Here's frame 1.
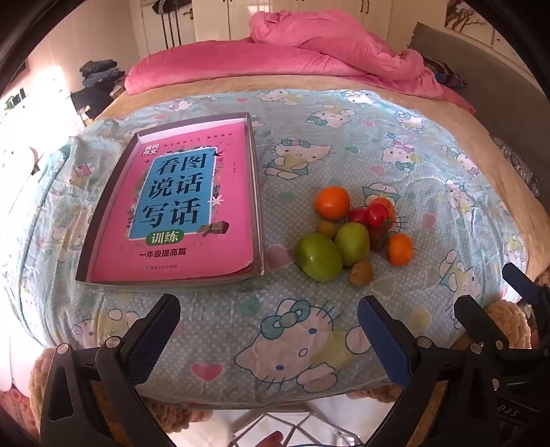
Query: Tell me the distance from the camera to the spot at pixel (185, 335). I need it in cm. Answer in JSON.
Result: {"value_cm": 18}
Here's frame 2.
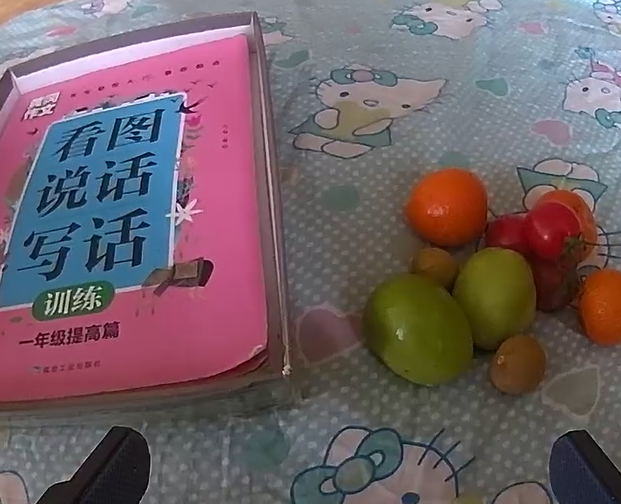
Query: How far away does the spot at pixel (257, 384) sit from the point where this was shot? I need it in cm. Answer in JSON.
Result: {"value_cm": 17}
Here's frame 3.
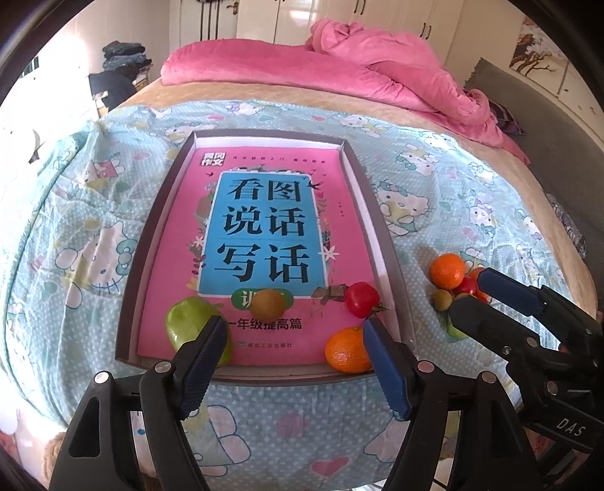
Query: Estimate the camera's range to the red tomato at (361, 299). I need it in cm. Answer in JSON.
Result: {"value_cm": 18}
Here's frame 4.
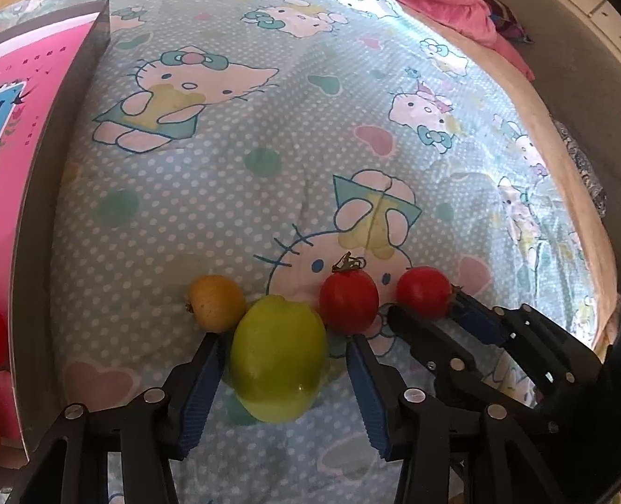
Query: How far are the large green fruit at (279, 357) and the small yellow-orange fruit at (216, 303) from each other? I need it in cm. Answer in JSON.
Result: {"value_cm": 3}
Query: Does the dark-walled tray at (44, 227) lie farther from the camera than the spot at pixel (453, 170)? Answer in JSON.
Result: {"value": false}
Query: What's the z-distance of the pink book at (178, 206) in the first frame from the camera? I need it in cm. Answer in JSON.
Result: {"value_cm": 25}
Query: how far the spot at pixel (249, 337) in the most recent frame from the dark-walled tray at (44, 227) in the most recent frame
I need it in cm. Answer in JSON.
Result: {"value_cm": 10}
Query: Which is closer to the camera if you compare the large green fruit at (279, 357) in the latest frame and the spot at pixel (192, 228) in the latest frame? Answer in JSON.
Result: {"value": "large green fruit at (279, 357) in the latest frame"}
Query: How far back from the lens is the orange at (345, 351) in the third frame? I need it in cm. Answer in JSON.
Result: {"value_cm": 14}
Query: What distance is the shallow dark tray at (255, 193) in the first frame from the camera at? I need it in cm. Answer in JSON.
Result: {"value_cm": 23}
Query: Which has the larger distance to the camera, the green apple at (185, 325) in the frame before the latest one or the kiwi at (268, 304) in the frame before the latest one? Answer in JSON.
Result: {"value": "kiwi"}
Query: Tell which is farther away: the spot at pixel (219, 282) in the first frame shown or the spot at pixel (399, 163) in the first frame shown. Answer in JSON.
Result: {"value": "spot at pixel (399, 163) in the first frame shown"}
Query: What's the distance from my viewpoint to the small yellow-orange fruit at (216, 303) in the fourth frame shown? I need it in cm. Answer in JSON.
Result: {"value_cm": 10}
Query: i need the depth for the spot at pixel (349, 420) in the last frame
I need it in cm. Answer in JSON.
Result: {"value_cm": 12}
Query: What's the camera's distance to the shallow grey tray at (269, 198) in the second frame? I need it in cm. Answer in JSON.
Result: {"value_cm": 24}
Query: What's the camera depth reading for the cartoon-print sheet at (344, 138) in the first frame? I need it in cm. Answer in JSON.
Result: {"value_cm": 35}
